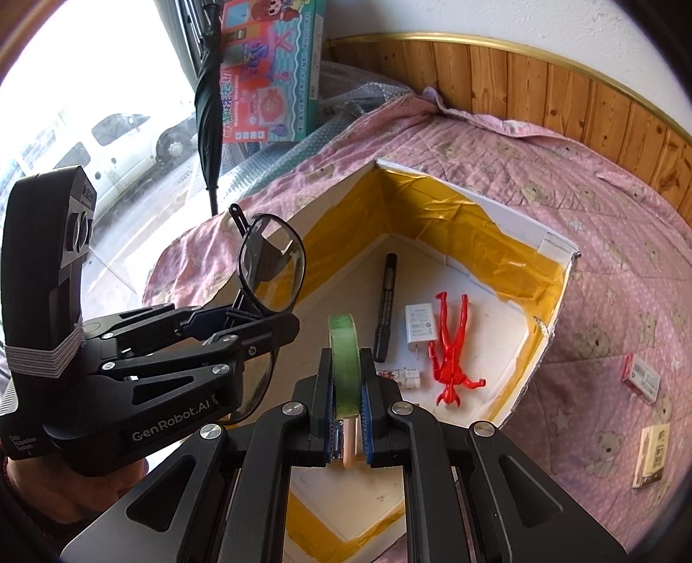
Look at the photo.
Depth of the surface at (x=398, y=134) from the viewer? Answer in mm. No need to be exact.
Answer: 492 mm.
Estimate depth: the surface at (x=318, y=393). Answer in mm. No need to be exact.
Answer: 89 mm.
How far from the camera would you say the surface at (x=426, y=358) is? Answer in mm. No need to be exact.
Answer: 250 mm.
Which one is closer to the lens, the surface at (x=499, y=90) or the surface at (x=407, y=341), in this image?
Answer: The surface at (x=407, y=341).
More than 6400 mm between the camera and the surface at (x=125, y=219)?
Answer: No.
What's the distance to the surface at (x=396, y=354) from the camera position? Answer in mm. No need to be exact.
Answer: 263 mm.
